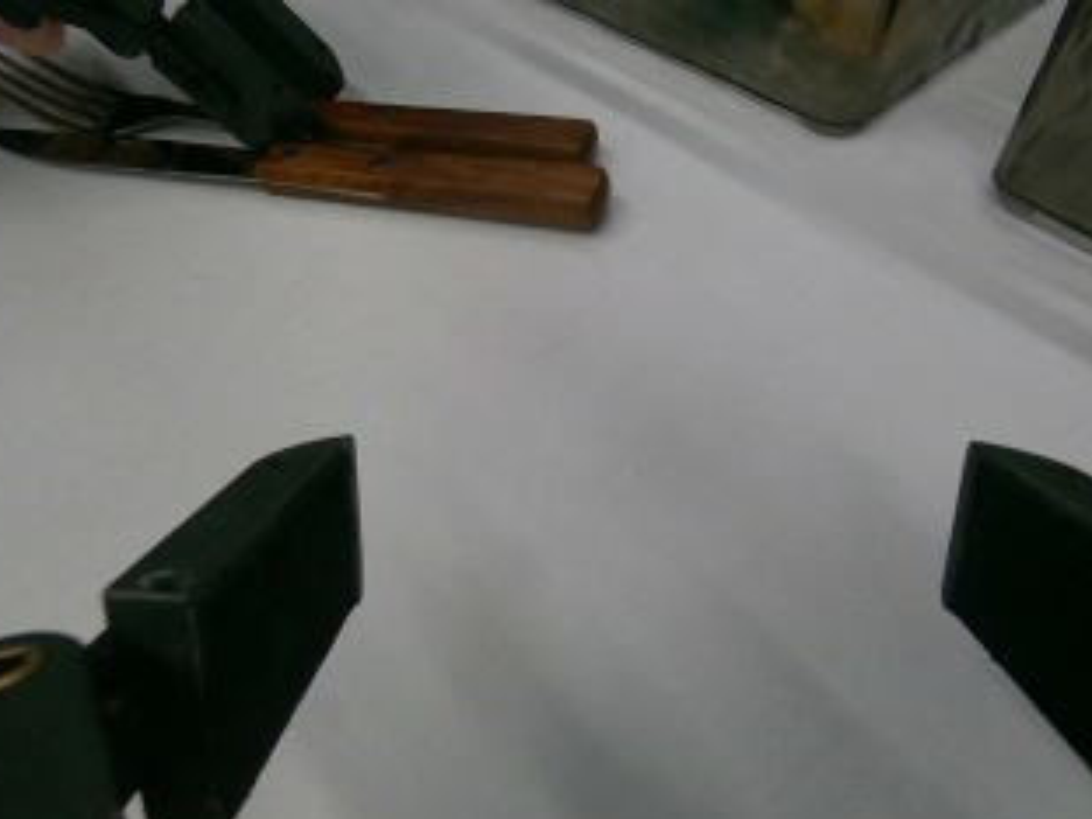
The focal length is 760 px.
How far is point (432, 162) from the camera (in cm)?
20.2
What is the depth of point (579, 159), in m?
0.20
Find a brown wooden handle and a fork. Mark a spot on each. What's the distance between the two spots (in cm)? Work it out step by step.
Brown wooden handle: at (547, 194), depth: about 19.0 cm
Fork: at (75, 103), depth: about 25.4 cm
Difference in the image plane: about 16.9 cm
Depth difference = 25.4 - 19.0 = 6.4 cm
Distance = sqrt(difference in the image plane^2 + depth difference^2) = sqrt(16.9^2 + 6.4^2) = 18.1 cm
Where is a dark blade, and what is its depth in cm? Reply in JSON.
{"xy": [85, 148], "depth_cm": 23.3}
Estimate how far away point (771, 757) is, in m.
0.12
